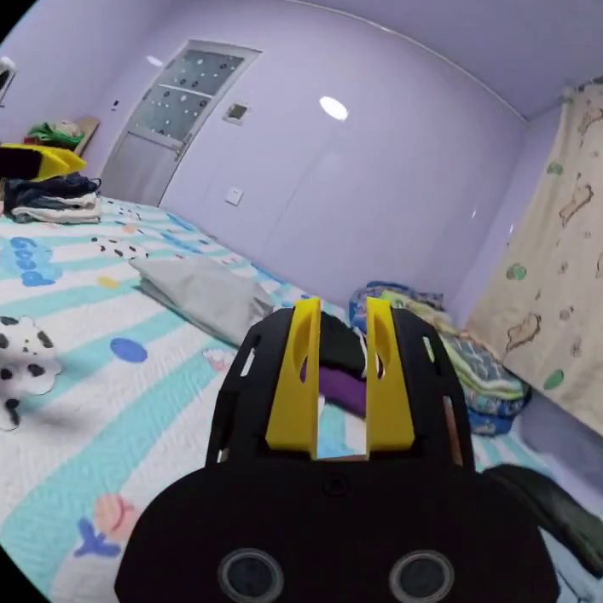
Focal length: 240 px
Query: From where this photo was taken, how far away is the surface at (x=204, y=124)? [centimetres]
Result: 153.4 cm
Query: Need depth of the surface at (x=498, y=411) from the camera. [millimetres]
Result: 679 mm
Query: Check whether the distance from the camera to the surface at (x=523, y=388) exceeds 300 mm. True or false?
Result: true
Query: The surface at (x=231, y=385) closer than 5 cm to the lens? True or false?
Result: false
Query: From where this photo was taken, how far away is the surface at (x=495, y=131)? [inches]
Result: 47.8 in
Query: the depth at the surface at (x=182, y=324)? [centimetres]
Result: 55.2 cm
